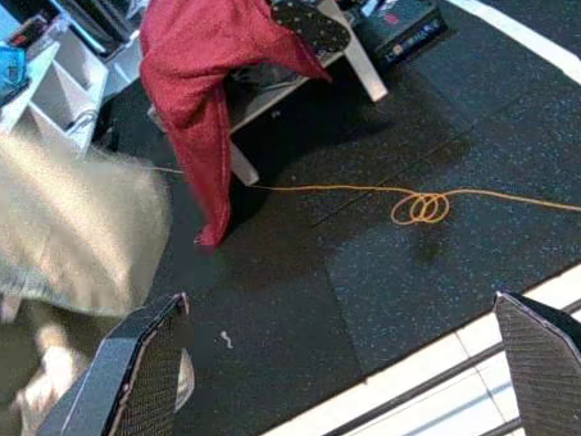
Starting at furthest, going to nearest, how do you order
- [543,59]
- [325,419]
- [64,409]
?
[543,59]
[325,419]
[64,409]

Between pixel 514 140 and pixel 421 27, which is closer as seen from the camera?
pixel 514 140

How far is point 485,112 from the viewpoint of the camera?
114.8 centimetres

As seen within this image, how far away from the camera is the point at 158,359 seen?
0.09 m

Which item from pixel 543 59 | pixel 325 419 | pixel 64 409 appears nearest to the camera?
pixel 64 409

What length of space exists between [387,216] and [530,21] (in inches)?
24.19

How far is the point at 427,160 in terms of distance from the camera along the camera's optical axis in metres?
1.15

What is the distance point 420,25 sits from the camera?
139.5cm

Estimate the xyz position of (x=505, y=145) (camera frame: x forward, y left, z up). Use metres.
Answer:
(1.052, -0.436, 0.145)

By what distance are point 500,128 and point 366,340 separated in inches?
20.90

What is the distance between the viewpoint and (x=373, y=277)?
40.37 inches

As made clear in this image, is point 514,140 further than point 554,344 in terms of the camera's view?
Yes

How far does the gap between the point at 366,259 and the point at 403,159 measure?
0.28m

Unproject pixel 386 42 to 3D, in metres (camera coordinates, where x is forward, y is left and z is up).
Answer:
(1.402, -0.257, 0.464)

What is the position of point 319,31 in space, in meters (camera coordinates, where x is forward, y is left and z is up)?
(1.023, -0.058, 0.360)

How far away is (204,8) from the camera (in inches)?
46.27

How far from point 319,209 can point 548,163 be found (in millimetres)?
507

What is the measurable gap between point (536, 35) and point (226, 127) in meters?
0.75

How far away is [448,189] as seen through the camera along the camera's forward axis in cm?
106.5

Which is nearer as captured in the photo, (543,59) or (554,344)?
(554,344)

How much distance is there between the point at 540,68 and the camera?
114.2 cm

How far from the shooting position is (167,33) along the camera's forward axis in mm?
1201

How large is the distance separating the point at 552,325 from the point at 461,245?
90.8cm
